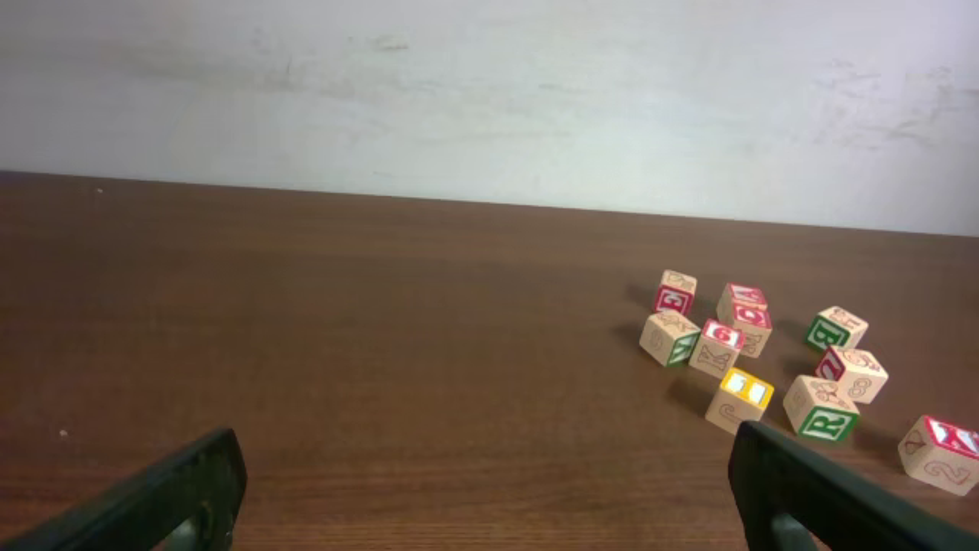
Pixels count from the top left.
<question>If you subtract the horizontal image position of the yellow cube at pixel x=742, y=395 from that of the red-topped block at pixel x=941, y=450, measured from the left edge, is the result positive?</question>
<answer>yes</answer>
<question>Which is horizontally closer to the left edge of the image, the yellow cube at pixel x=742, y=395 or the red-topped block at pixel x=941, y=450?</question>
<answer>the yellow cube</answer>
